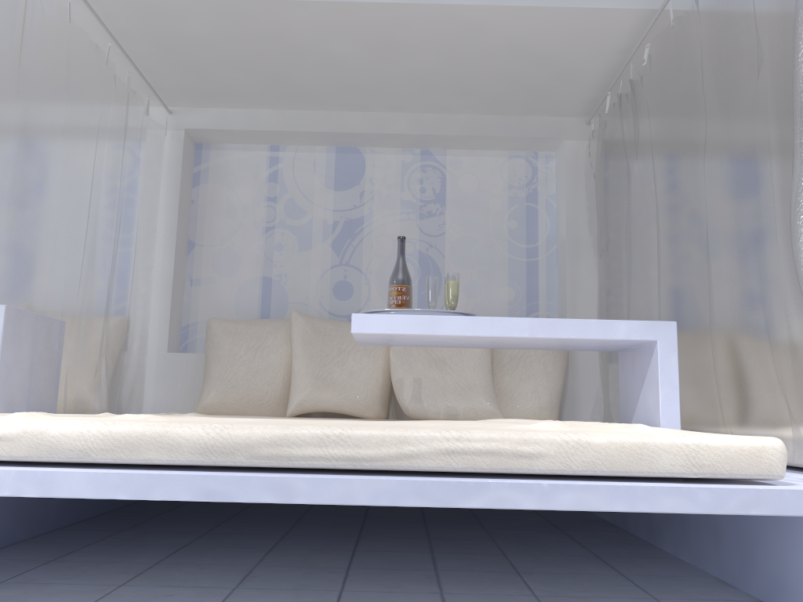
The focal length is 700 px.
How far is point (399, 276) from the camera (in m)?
2.479
